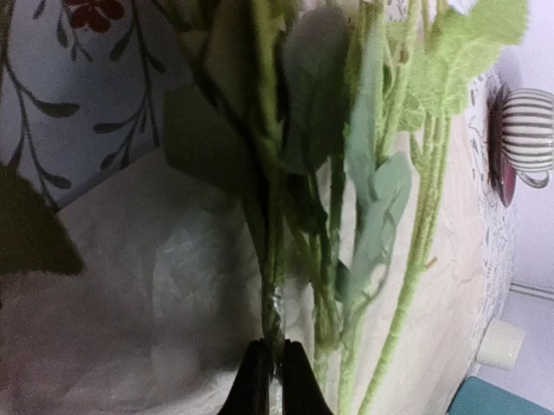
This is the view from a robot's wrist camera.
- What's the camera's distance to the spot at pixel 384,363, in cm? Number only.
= 16.2
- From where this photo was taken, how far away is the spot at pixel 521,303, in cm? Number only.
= 62.4
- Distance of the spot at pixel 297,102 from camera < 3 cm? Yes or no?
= no
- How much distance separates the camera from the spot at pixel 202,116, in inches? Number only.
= 3.0
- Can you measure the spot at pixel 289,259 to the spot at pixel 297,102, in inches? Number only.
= 2.0
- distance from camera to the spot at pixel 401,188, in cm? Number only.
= 8.1
